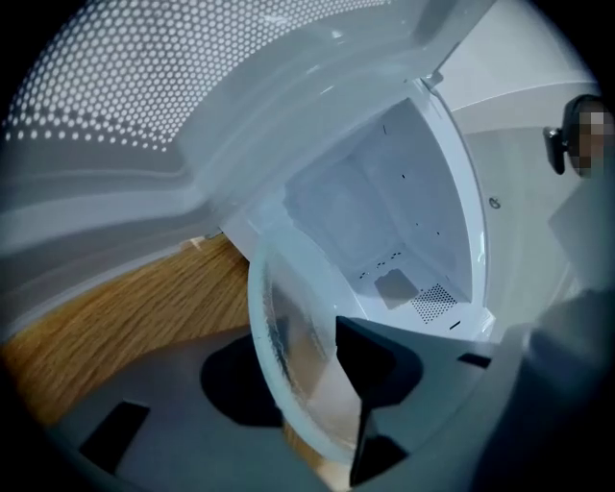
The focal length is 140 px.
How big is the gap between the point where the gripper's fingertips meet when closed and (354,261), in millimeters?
319

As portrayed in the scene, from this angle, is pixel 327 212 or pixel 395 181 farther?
pixel 327 212

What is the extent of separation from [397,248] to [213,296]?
405 millimetres

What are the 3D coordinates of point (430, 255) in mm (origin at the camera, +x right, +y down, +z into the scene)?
(247, 16, 240)

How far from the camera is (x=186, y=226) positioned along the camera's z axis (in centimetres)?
7.2

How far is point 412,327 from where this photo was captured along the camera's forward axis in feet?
0.615

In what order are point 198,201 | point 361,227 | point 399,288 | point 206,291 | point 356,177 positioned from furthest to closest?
point 361,227 → point 356,177 → point 399,288 → point 206,291 → point 198,201

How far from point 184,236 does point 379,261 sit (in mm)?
407

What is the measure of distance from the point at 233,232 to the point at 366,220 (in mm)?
319

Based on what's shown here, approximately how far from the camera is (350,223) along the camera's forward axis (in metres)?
0.360

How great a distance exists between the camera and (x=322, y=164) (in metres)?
0.281

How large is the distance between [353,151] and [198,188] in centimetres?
29.0

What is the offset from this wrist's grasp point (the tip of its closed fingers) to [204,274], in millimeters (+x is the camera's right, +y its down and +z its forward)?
(-93, -31, -7)

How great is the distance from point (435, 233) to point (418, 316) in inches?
5.73

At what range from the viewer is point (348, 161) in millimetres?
293

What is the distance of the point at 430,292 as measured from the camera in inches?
8.16

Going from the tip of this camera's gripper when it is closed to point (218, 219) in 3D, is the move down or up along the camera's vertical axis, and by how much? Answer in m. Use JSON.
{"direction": "up", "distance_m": 0.075}

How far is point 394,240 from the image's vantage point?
14.03 inches

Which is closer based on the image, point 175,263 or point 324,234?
point 175,263

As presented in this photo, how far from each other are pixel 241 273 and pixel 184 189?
102mm

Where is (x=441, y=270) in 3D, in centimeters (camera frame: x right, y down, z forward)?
(24.5, 4.3, 20.9)

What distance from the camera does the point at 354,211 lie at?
0.346 metres

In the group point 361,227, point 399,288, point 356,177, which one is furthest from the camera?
point 361,227

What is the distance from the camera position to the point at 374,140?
171mm

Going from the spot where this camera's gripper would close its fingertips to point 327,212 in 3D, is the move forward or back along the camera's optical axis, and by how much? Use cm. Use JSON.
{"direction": "forward", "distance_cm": 24.5}

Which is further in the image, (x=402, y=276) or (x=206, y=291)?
(x=402, y=276)

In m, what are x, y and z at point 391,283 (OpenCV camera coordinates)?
(0.184, 0.082, 0.289)
